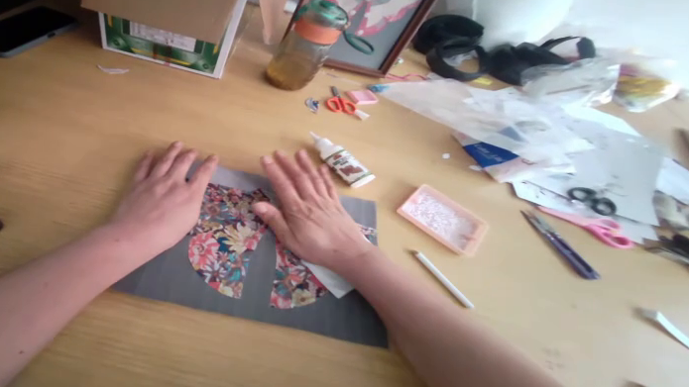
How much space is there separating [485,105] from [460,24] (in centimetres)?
34.1

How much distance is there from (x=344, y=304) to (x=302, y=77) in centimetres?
41.7

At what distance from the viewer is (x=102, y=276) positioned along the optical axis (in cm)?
20.1

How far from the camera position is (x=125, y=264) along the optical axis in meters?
0.215

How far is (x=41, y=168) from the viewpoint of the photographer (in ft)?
0.774

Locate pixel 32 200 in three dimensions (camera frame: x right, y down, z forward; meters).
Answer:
(-0.283, 0.016, 0.215)

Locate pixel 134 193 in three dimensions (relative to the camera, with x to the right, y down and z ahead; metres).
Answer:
(-0.189, 0.005, 0.248)

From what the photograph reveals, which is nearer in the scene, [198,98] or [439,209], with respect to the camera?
[198,98]

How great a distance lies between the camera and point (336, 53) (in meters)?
0.593

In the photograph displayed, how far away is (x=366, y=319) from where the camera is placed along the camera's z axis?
345 millimetres

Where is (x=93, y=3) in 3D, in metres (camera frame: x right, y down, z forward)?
(-0.269, -0.288, 0.248)

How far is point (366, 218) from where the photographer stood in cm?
42.0

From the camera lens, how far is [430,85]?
0.708 meters

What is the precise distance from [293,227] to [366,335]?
0.139 metres

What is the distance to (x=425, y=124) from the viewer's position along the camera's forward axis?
0.614 m

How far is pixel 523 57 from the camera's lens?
2.848 feet

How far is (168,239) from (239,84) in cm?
35.6

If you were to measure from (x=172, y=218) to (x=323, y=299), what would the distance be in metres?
0.179

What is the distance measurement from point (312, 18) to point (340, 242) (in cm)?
37.2
